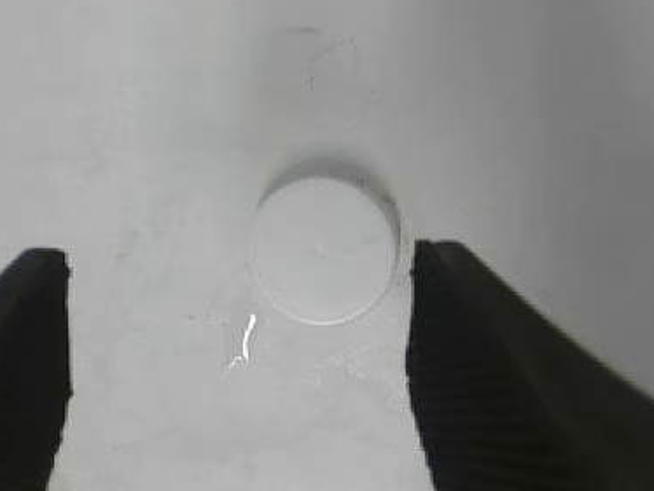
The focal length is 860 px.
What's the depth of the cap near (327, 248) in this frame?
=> About 223 mm
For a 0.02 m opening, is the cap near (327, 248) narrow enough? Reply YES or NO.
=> NO
